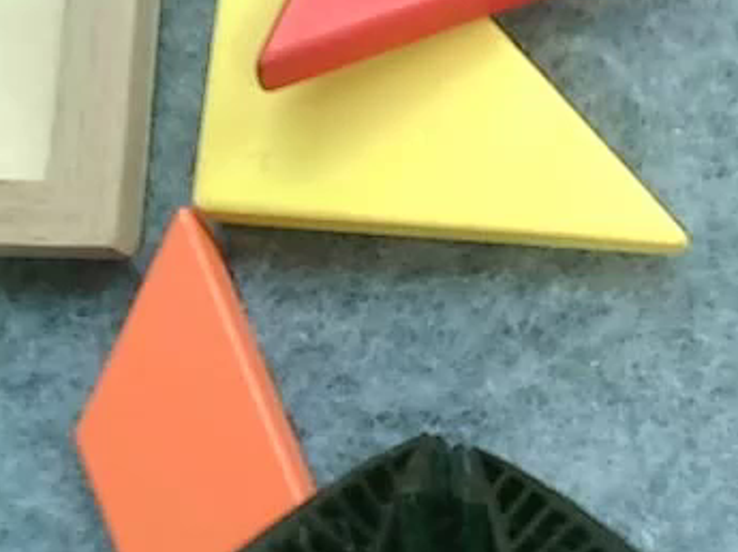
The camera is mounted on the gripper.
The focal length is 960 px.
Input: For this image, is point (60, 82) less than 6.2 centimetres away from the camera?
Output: No
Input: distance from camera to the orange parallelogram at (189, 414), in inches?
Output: 5.2
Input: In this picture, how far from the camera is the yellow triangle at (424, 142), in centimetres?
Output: 13.5
